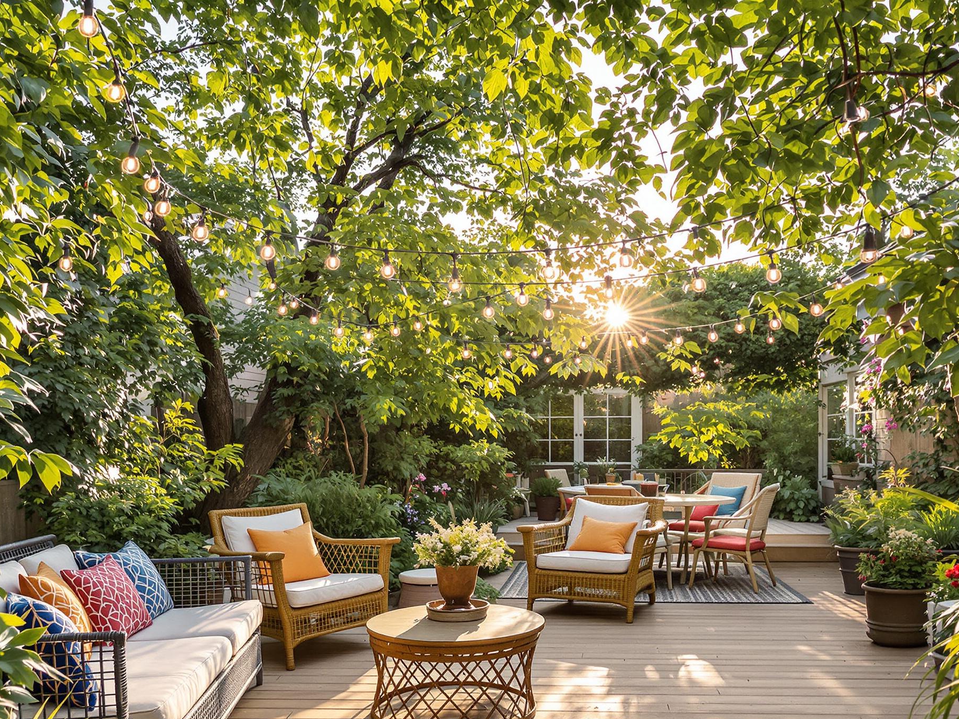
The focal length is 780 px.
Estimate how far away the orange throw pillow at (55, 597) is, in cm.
305.3
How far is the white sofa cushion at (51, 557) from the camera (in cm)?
358.2
